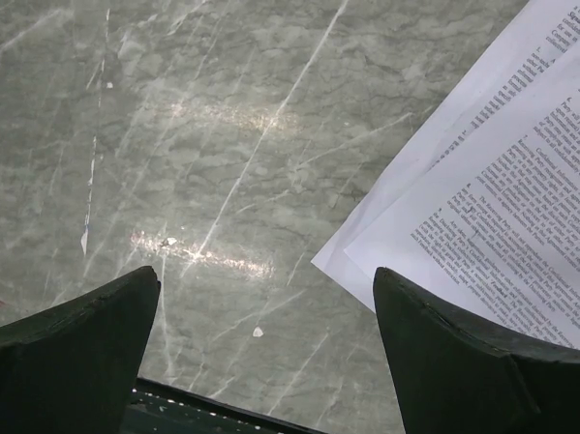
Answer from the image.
Prompt: Compute the distance along the gripper's forward axis from the finger tips to the files at (503, 193). Measure in centimetres. Reply in plain English.
Response: The axial distance from the jaws to the files at (503, 193) is 11.0 centimetres.

Prompt: Would you say the files at (503, 193) is left or right of the gripper? Reply in plain English.
Response: In this image, the files at (503, 193) sits on the gripper's right.

